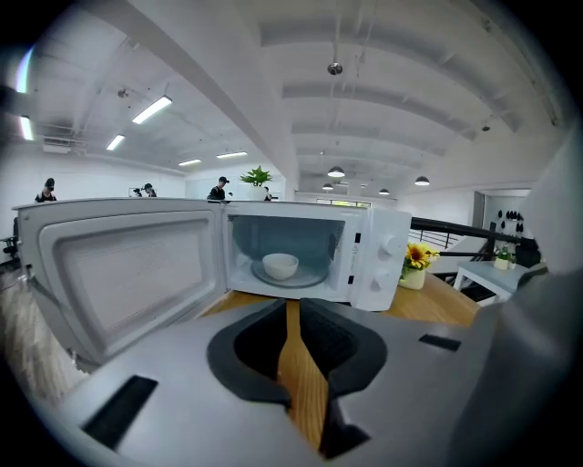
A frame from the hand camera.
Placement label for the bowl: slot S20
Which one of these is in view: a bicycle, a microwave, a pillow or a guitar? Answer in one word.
Microwave
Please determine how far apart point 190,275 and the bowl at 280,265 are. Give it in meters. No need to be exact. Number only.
0.2
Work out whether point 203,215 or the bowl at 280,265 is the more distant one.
bowl at 280,265
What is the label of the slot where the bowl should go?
S20
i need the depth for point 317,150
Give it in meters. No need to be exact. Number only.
4.4
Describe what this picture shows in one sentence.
A gripper holding a wooden utensil faces an open white microwave with a white bowl inside, in a bright room with people in the background and yellow flowers to the right.
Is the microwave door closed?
No, it's open.
